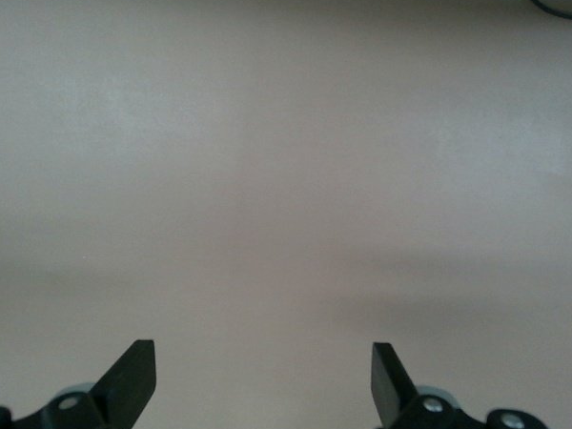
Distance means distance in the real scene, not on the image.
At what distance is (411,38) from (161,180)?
422mm

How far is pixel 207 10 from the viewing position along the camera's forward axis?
52.4 centimetres

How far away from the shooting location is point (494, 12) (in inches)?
20.69

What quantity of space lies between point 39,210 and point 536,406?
2.809ft

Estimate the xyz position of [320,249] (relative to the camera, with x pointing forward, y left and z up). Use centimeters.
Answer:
(56.8, -5.4, -5.4)

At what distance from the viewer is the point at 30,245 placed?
0.565m

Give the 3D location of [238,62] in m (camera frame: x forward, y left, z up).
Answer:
(0.533, 0.068, 0.220)

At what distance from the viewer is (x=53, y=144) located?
21.52 inches

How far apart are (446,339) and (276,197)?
0.356 meters

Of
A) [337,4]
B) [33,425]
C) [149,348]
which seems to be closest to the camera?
[33,425]

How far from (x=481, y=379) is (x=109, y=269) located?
0.625m

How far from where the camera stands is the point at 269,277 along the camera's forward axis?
0.573 meters

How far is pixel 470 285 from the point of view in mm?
576

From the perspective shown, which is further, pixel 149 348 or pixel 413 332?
pixel 413 332

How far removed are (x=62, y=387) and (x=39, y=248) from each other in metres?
0.230

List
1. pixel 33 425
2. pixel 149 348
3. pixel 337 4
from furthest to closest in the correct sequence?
pixel 337 4 > pixel 149 348 > pixel 33 425

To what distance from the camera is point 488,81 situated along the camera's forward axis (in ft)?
1.764

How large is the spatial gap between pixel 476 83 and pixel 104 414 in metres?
0.600

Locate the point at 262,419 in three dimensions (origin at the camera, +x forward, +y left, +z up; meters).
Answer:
(0.603, 0.038, -0.339)

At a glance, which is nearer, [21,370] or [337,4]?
[337,4]

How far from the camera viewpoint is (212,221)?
0.562 meters

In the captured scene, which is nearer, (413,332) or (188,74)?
(188,74)

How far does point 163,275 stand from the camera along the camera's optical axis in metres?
0.572
